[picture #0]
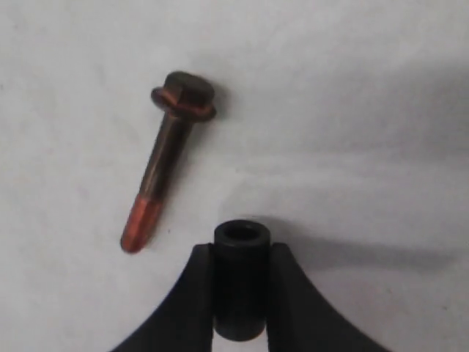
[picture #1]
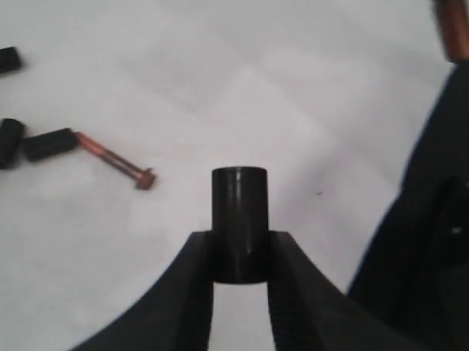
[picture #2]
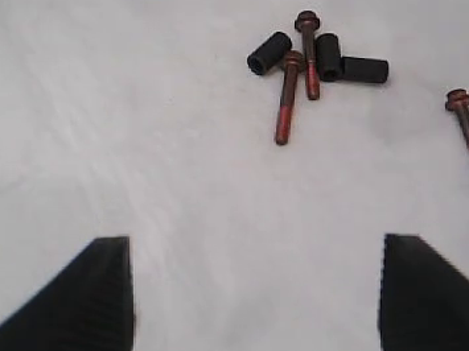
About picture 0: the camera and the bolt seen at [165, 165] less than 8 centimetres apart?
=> No.
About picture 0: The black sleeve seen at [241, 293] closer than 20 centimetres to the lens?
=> Yes.
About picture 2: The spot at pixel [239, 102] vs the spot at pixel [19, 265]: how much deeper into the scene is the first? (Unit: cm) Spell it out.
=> Seven centimetres.
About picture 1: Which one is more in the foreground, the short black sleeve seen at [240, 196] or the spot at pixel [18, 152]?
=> The short black sleeve seen at [240, 196].
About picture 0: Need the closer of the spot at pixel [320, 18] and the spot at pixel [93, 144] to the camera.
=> The spot at pixel [320, 18].
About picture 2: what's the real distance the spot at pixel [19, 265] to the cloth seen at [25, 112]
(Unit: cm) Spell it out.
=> Ten centimetres.
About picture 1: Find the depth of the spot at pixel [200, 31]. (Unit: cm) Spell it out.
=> Thirty-seven centimetres.
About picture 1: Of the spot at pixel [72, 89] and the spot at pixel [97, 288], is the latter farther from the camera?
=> No.
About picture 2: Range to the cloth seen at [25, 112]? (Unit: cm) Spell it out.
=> Forty-two centimetres.
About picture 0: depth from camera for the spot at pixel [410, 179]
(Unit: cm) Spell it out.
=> Eleven centimetres.
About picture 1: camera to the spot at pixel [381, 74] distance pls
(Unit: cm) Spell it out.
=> Forty-three centimetres.
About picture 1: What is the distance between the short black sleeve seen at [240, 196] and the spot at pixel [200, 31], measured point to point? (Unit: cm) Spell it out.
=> Thirty centimetres.
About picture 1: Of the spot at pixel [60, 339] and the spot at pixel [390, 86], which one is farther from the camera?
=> The spot at pixel [390, 86].
